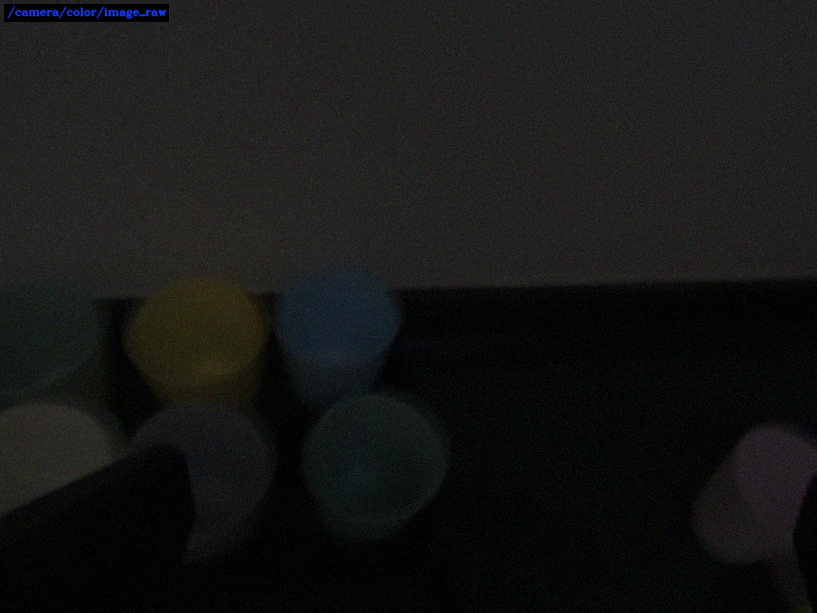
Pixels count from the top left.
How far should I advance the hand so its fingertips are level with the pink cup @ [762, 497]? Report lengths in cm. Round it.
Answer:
Around 26 cm
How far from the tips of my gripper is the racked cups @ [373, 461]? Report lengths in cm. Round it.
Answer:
Around 30 cm
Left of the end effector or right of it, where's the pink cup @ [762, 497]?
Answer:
Right
